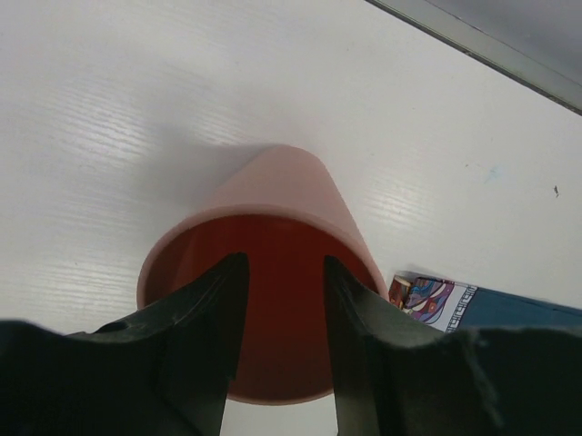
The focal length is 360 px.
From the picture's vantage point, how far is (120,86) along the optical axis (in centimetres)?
20.3

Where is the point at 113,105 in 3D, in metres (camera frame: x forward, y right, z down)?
(0.204, -0.105, -0.067)

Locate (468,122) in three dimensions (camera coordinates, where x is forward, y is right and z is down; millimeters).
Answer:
(285, 140, -80)

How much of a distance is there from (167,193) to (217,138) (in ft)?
0.155

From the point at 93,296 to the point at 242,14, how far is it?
0.651 feet

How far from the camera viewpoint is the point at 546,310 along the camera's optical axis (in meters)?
0.366

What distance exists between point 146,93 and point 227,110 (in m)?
0.048

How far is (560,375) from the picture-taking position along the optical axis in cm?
3.1

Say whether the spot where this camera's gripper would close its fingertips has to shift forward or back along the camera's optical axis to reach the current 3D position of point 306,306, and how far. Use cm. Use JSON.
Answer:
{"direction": "forward", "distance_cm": 3.5}

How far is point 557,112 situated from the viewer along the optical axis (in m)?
0.313

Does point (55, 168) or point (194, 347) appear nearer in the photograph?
point (194, 347)

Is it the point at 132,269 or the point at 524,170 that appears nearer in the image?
the point at 132,269

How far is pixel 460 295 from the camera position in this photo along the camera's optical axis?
1.050 ft

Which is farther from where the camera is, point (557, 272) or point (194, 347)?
point (557, 272)

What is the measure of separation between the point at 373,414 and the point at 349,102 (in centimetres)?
22.4

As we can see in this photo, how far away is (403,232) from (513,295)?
15.3 cm

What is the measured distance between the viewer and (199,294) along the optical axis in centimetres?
9.6

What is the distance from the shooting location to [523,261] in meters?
0.341

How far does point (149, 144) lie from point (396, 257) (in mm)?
202

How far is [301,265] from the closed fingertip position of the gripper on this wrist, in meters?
0.068

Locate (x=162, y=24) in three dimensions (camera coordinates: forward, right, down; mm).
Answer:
(203, -77, -114)

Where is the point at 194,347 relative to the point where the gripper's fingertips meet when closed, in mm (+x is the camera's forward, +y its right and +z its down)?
(-75, -17, 10)

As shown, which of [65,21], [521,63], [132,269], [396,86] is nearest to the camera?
[65,21]

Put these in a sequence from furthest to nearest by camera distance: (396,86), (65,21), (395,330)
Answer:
1. (396,86)
2. (65,21)
3. (395,330)

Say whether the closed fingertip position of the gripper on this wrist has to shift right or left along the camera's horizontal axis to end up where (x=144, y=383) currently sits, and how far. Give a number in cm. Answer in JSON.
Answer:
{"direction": "left", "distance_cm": 1.9}

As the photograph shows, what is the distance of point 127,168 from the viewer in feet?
0.702

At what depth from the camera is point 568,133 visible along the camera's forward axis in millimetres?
323
